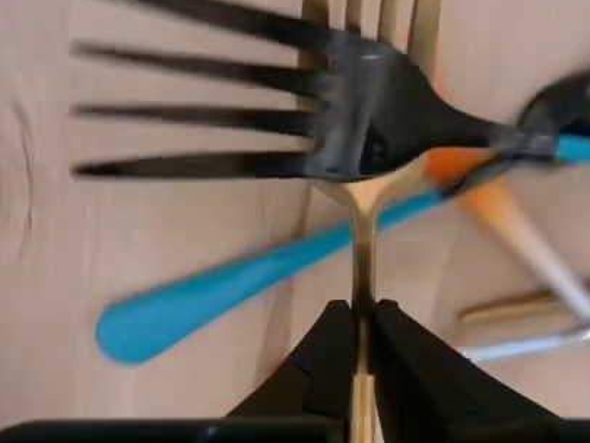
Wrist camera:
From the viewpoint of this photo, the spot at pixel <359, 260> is 0.100 metres away.
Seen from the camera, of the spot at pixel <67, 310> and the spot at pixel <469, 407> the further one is the spot at pixel <67, 310>.
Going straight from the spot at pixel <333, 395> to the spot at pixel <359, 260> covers 0.041 metres.
